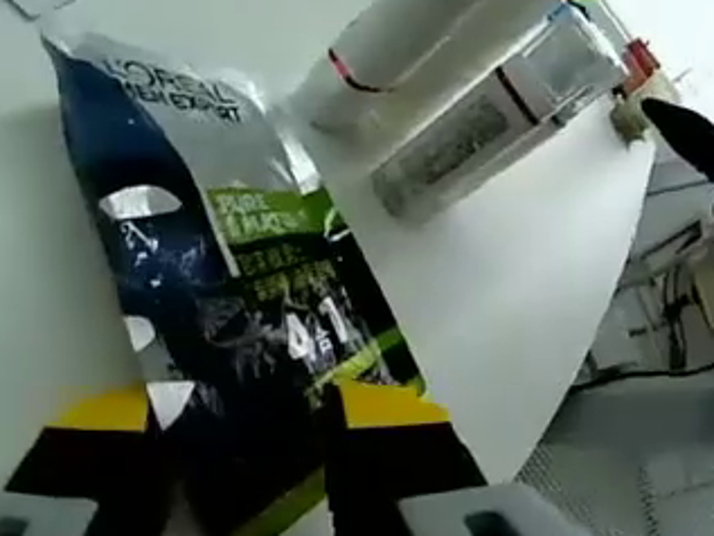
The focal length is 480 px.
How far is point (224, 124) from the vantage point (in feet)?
0.494

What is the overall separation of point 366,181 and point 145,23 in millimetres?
125

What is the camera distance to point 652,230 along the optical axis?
1.968 meters

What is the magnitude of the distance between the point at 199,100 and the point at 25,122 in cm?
6.0

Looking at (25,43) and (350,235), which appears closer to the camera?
(25,43)

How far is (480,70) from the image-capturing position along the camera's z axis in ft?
0.713

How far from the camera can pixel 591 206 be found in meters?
0.470

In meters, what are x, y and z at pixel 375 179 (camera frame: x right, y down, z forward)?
(0.009, -0.042, 0.226)

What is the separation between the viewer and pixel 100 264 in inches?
4.95

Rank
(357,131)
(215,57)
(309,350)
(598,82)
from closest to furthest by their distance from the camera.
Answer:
(309,350) → (598,82) → (215,57) → (357,131)

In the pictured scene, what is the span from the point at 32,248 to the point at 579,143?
60.4 cm

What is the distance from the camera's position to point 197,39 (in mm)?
185

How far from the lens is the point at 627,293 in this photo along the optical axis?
188.4cm

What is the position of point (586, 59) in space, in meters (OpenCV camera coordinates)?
(0.091, -0.071, 0.153)

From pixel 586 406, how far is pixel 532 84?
0.713 ft

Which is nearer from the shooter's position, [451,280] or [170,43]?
[170,43]

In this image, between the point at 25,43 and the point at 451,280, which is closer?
the point at 25,43

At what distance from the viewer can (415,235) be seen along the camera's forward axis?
234mm

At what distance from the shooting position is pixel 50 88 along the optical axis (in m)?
0.129

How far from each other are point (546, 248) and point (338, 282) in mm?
222

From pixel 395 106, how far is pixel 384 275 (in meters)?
0.089

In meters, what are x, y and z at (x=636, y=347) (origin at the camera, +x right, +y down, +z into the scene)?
(1.312, 0.433, 1.922)

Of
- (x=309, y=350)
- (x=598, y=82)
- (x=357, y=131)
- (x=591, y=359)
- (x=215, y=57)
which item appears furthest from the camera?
(x=591, y=359)
